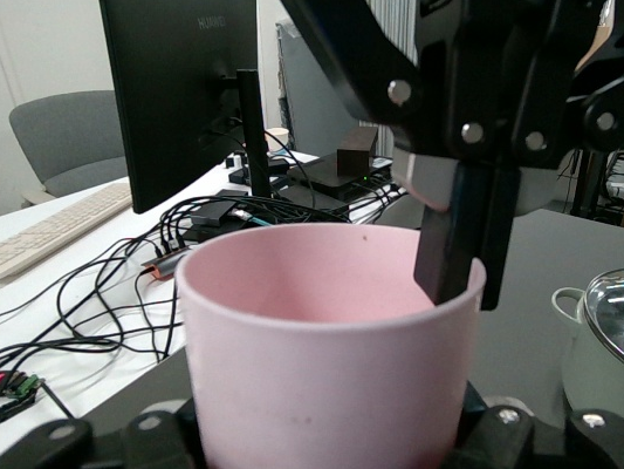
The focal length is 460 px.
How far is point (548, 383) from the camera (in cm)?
59.1
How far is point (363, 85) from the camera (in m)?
0.10
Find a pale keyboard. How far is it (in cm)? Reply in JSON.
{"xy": [42, 239], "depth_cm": 88.8}
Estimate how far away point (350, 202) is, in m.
1.07
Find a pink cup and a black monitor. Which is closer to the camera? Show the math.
Pink cup: pixel (328, 368), depth ≈ 7.7 cm
Black monitor: pixel (179, 46), depth ≈ 74.3 cm
Depths: 7.7 < 74.3
Answer: pink cup
